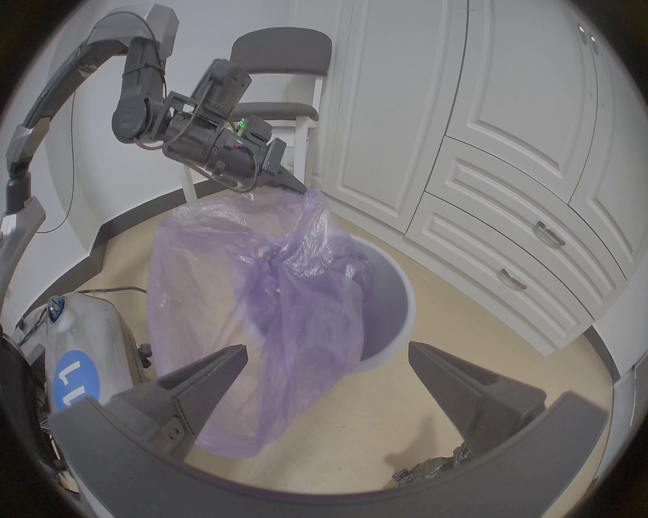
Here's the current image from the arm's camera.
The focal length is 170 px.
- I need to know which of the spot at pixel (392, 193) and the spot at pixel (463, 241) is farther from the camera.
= spot at pixel (392, 193)
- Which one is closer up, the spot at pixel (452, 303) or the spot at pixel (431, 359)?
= spot at pixel (431, 359)
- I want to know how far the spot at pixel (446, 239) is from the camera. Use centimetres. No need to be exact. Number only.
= 51
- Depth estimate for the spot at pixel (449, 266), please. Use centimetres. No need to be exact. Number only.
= 55
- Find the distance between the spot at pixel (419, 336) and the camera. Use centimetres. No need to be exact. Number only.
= 42
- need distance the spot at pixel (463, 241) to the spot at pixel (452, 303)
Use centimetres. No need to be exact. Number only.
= 21
